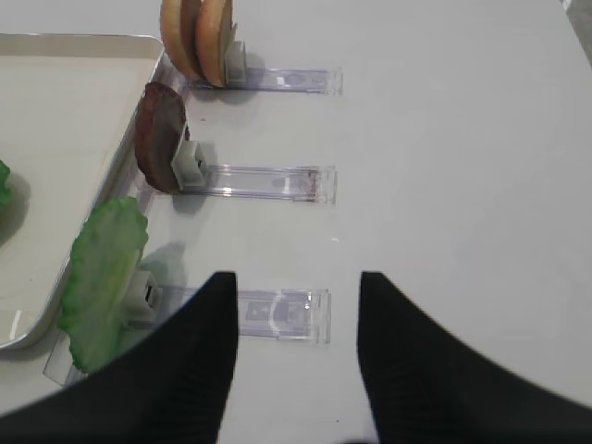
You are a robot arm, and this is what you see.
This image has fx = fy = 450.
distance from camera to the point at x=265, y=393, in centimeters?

30.4

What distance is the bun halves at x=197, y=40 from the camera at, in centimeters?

43.2

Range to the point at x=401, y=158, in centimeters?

42.9

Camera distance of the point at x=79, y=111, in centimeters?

48.0

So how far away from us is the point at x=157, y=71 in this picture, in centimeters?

48.8

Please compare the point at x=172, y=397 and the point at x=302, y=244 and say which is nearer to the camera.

point at x=172, y=397

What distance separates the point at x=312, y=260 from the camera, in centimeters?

36.5

